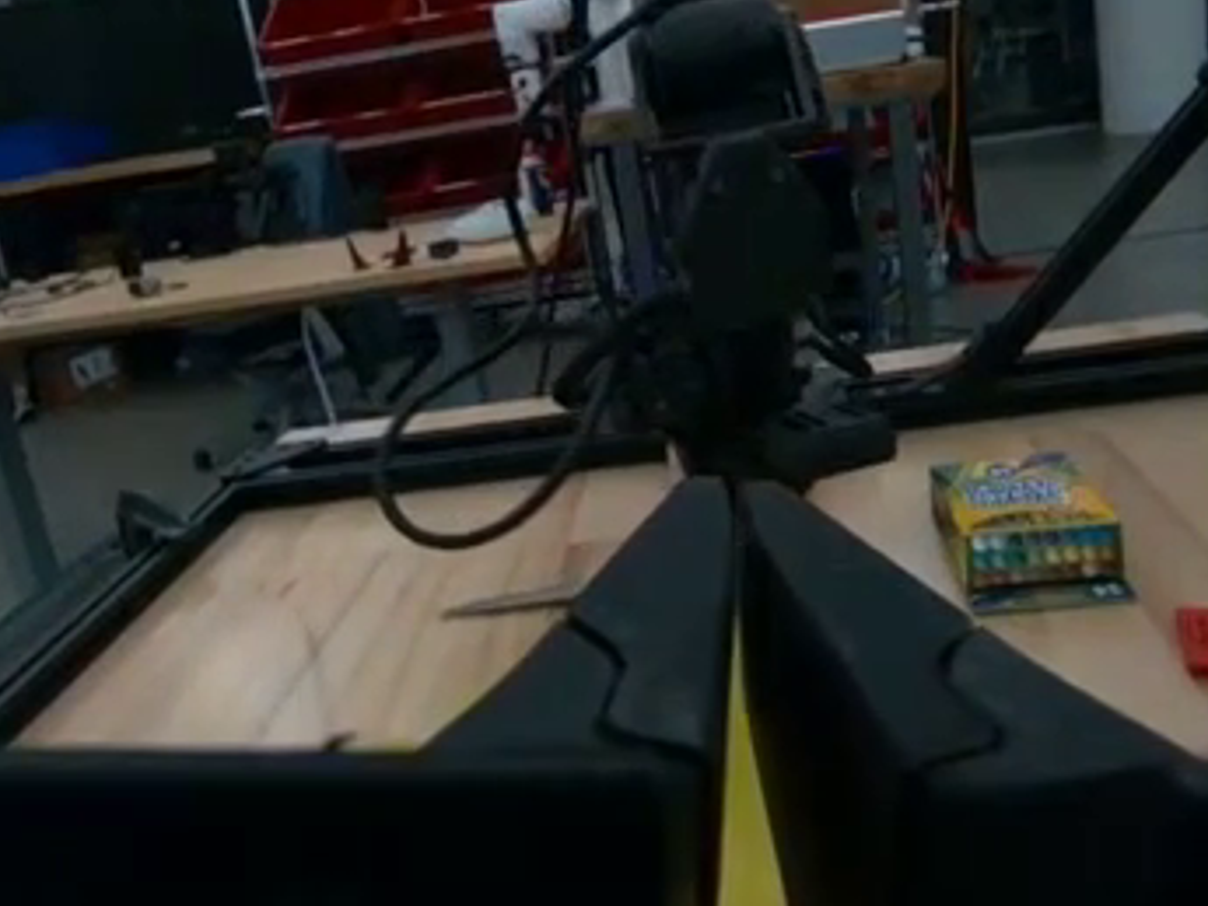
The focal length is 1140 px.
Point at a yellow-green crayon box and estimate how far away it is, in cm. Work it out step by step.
Position in the image: (1031, 522)
Edge pixels: (948, 543), (1118, 522)
Apparent span = √((1118 − 948)² + (543 − 522)²) = 171 px
Real span ≈ 7.7 cm
Distance = focal length × real span ÷ apparent span = 1140 × 7.7 ÷ 171 = 51.3 cm
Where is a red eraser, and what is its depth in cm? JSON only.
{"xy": [1202, 620], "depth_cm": 47.1}
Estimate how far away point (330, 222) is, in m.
3.446
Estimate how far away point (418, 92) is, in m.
4.464
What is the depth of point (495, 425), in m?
0.884
